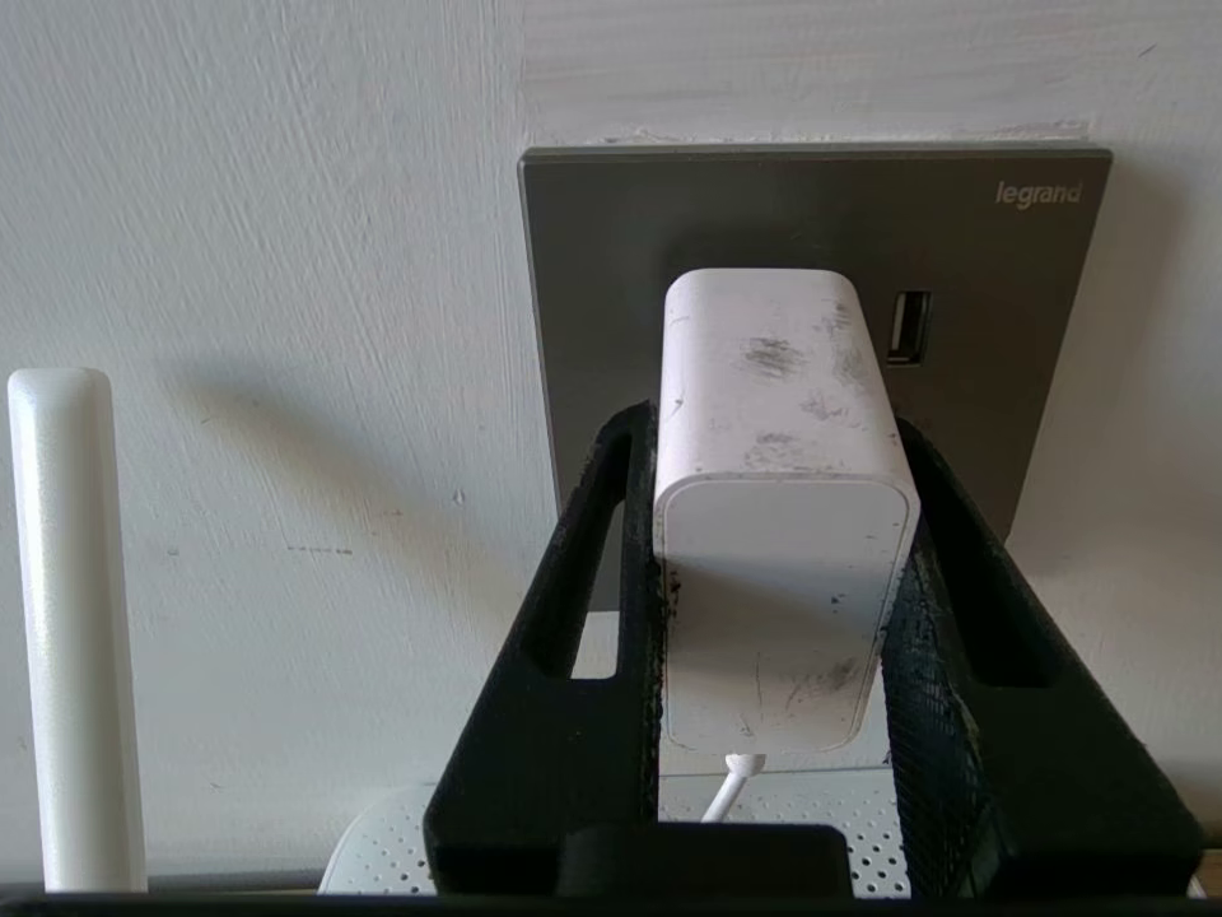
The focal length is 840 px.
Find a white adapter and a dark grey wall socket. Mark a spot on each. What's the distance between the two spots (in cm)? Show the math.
White adapter: at (780, 511), depth ≈ 9.4 cm
Dark grey wall socket: at (982, 279), depth ≈ 13.0 cm
Difference across the image ≈ 4.9 cm
Depth difference = 13.0 − 9.4 = 3.6 cm
Distance = √(difference across the image² + depth difference²) = √(4.9² + 3.6²) = 6.1 cm
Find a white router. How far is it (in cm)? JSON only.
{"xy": [385, 855], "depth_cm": 18.9}
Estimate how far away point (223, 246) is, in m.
0.13
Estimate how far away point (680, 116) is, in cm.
12.4
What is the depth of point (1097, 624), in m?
0.18
